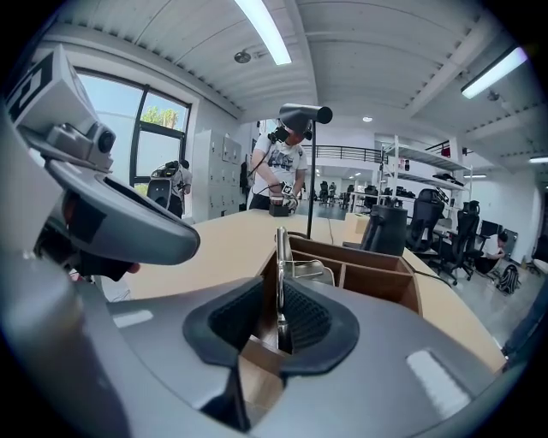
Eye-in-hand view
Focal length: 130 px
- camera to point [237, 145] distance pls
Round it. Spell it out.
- fourteen feet
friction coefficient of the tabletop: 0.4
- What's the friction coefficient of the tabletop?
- The tabletop's friction coefficient is 0.4.
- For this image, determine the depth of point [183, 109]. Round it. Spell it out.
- ten feet
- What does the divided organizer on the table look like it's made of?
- Brown wood
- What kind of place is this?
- It looks like an open workshop or office space with desks, office chairs and shelving.
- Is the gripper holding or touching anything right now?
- It seems to have a shiny metal utensil-like item between its dark jaws.
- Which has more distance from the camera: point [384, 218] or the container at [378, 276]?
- point [384, 218]
